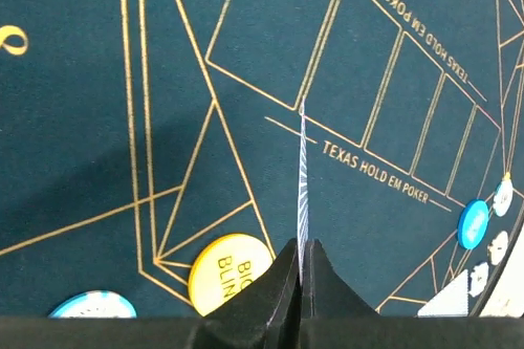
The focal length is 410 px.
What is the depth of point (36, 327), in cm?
3.3
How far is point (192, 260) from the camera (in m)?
0.21
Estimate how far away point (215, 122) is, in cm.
20.5
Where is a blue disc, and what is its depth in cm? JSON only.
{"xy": [473, 222], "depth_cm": 40.6}
